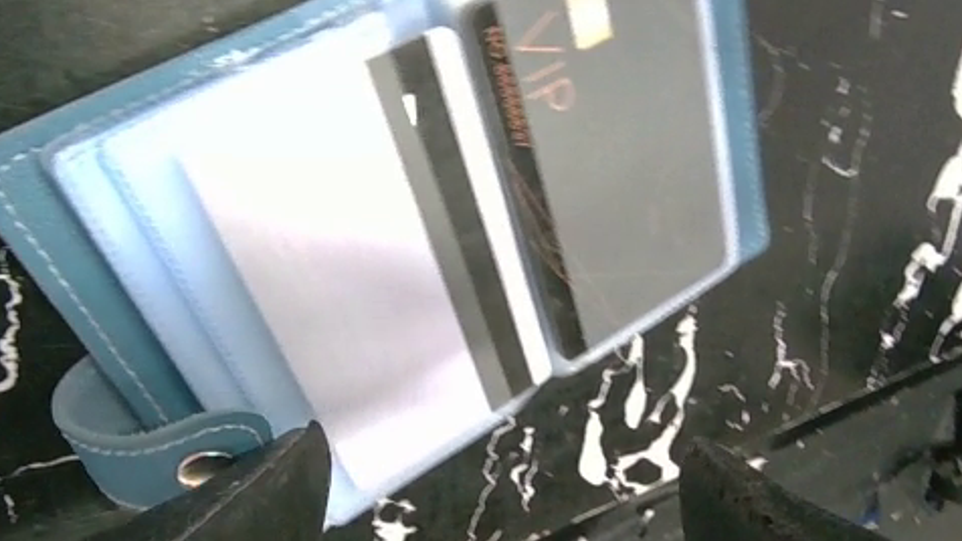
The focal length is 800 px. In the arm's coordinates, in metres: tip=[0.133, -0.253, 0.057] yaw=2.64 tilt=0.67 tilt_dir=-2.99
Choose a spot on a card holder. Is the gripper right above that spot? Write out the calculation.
Card holder: pixel (17, 217)
Where the gripper would land: (425, 382)
Offset right in the image ≈ -0.066 m
Offset up in the image ≈ 0.048 m
Image right, in the arm's axes = (cos(yaw), sin(yaw)) = (cos(2.64), sin(2.64)) = (-0.877, 0.481)
Image up, in the arm's axes = (-sin(yaw), cos(yaw)) = (-0.481, -0.877)
Move = offset right × image right + offset up × image up = -0.066 × (-0.877, 0.481) + 0.048 × (-0.481, -0.877) = (0.035, -0.074) m
Target = tip + move = (0.133, -0.253) + (0.035, -0.074) = (0.168, -0.327) m
Distance to move = √(0.035² + (-0.074)²) = 0.082 m
Lined up (within 0.02 m)? 0.082 ≥ 0.02, so no
